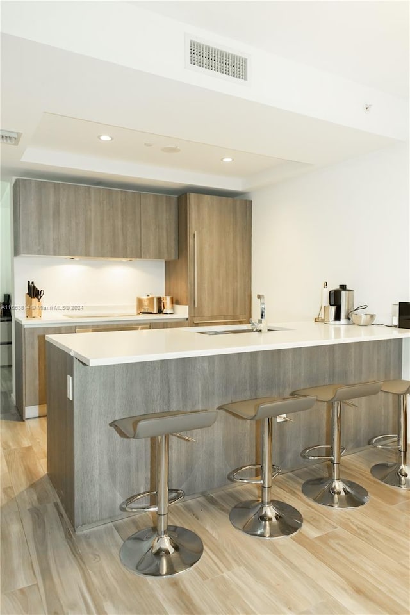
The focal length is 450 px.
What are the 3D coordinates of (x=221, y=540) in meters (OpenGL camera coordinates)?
(0.09, -1.18, -2.26)

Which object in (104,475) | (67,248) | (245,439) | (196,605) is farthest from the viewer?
(67,248)

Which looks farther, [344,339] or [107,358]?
[344,339]

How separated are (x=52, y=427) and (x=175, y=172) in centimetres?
330

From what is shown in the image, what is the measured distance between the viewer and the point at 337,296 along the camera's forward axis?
13.0 ft

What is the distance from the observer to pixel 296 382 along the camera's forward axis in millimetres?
3072

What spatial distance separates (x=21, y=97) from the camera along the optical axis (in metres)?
2.70

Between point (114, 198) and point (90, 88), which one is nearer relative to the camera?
point (90, 88)

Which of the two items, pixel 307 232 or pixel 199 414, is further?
pixel 307 232

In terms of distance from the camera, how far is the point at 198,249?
5.18 m

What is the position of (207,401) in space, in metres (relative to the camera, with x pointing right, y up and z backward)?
(0.01, -0.57, -2.71)

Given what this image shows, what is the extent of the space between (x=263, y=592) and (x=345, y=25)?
2.93 m

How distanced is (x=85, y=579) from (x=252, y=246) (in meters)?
4.27

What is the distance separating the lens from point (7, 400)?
16.2 feet

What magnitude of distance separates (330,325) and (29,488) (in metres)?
2.64

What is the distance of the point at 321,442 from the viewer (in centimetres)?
328

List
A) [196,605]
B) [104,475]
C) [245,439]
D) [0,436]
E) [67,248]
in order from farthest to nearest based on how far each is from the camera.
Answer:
[67,248], [0,436], [245,439], [104,475], [196,605]

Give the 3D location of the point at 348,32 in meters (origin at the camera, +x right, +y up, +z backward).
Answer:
(0.84, 1.61, -2.61)

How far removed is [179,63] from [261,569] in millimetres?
2629

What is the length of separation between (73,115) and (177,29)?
0.92 metres

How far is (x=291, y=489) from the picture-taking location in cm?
284

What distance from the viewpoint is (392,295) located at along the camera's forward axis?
149 inches

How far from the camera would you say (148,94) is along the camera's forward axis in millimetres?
2672
